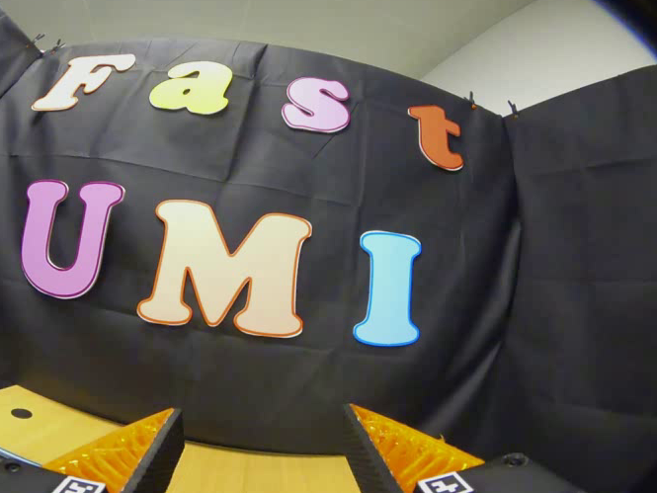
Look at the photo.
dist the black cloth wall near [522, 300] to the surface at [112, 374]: 1114 millimeters
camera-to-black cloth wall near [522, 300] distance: 826 millimeters
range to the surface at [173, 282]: 589 millimeters
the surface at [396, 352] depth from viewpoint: 704 millimeters
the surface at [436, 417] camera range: 726 millimeters
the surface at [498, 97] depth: 1239 millimeters
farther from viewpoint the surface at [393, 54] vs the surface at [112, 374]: the surface at [393, 54]
